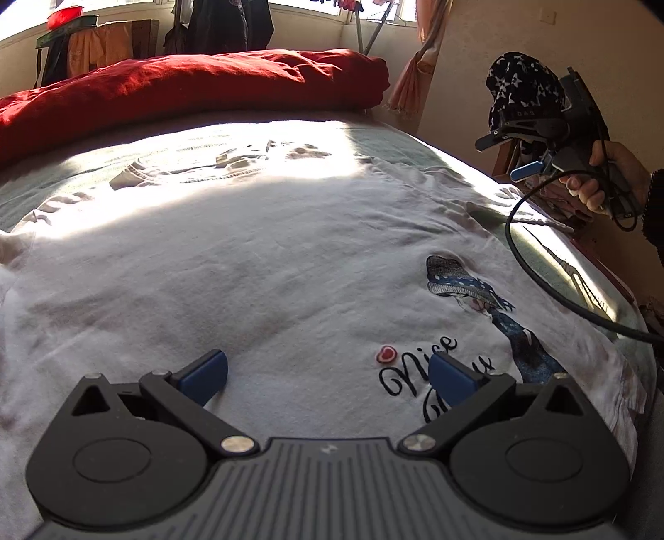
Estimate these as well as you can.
The surface at (406, 351) is farther from the camera than the surface at (107, 440) by 12 cm.
The range from the camera to the surface at (314, 190) is 29 cm.
In this image, the depth of the surface at (286, 50) is roughly 71 cm.
Of the surface at (474, 383) and the surface at (488, 471), the camera is closer to the surface at (488, 471).
The distance between the camera and the surface at (215, 188) comes out to 27 cm.
The distance separating the surface at (406, 351) and the surface at (314, 190) is roughly 19 cm.
